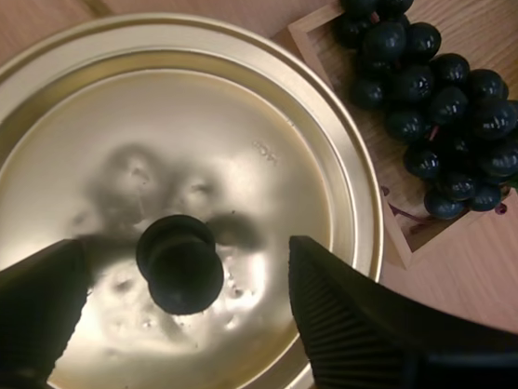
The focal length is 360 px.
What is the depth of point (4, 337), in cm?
7.8
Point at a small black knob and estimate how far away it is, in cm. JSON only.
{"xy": [179, 264], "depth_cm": 10.6}
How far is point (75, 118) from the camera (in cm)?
12.8
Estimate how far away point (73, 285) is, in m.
0.111
